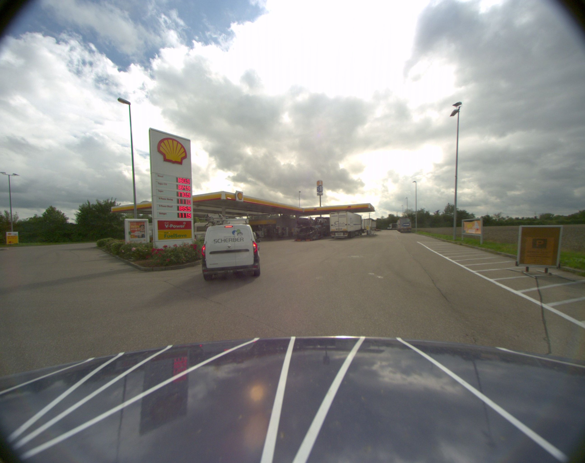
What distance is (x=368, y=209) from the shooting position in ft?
131

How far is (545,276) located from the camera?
20.3 feet

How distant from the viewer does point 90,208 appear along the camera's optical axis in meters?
45.6

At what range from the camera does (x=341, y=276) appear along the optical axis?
7.02 m

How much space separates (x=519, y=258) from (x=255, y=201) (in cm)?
2397

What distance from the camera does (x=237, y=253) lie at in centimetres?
624

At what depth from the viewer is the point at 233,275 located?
20.1 ft

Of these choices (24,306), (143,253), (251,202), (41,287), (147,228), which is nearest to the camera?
(24,306)

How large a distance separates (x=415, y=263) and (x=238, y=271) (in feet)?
24.6

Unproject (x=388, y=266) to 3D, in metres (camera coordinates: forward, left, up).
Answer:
(8.48, -3.91, -1.36)

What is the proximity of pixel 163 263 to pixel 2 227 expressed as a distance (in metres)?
55.4

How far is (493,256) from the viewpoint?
10.8 m

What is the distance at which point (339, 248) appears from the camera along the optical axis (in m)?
16.2

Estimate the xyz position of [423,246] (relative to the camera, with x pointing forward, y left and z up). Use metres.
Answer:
(16.56, -10.45, -1.00)

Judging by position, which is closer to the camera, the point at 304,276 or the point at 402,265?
the point at 304,276

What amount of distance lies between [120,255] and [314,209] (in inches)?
1217

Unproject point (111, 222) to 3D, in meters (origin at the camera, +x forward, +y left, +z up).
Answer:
(46.91, 41.50, 2.53)

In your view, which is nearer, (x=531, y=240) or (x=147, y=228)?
(x=531, y=240)

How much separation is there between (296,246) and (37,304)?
16195 millimetres

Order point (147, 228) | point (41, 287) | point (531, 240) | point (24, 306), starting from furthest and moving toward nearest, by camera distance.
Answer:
point (147, 228), point (41, 287), point (531, 240), point (24, 306)

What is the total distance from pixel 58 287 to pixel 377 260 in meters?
12.5

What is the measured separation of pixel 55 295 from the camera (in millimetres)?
6018

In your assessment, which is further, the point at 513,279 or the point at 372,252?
the point at 372,252
